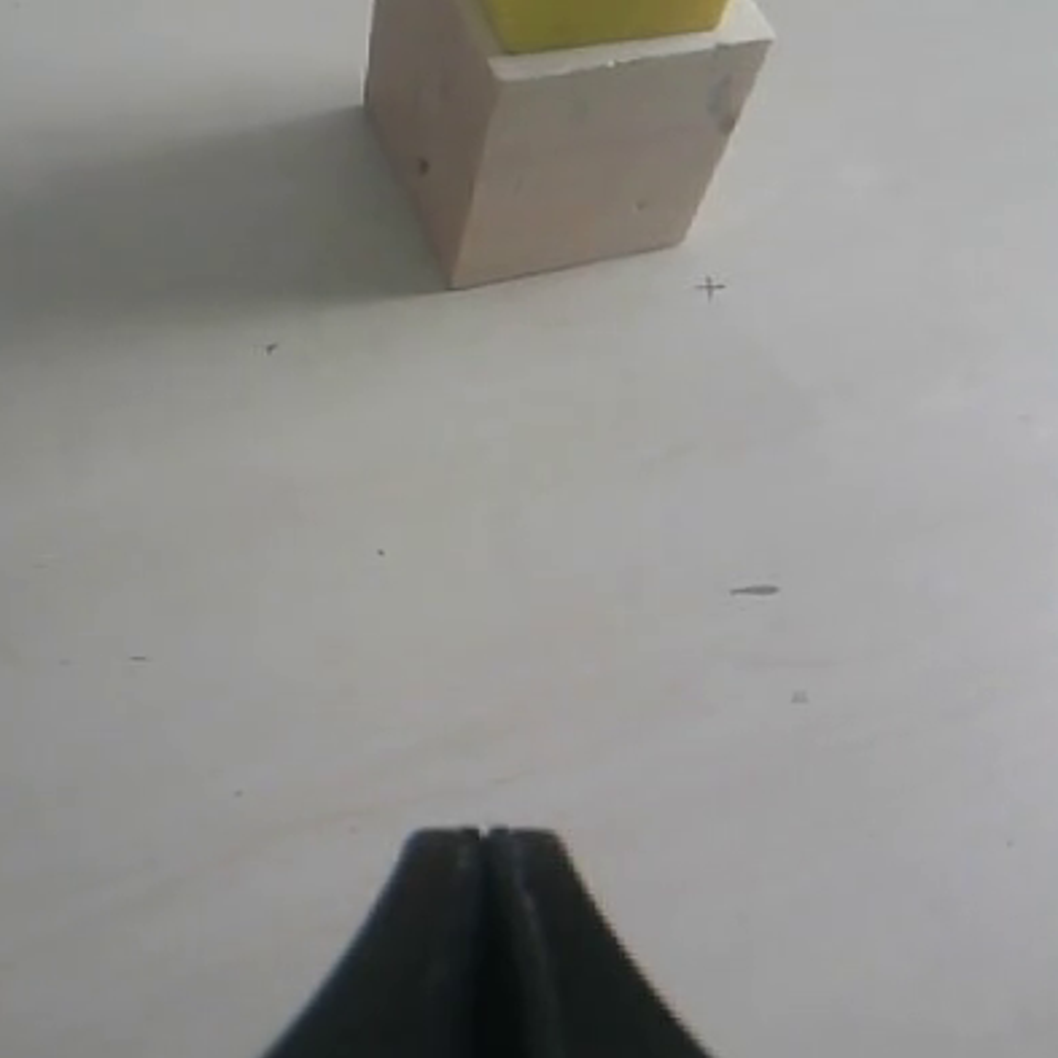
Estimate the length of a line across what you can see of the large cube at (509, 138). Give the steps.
Actual span ≈ 10.5 cm
Endpoints: (380, 138), (728, 138)
Span in pixels = 728 - 380 = 348 px
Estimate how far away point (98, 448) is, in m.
0.35
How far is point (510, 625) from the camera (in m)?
0.34
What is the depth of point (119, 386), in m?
0.36
